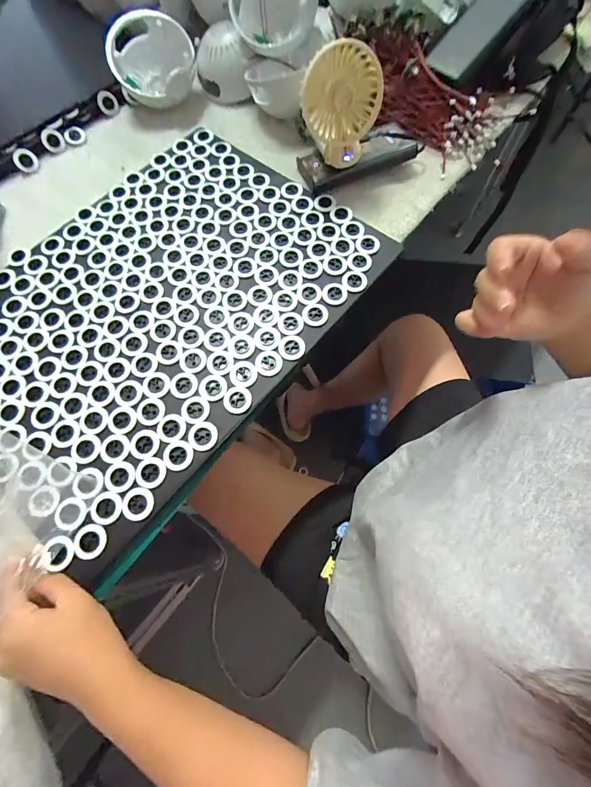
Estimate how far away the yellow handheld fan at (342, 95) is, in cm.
42.7
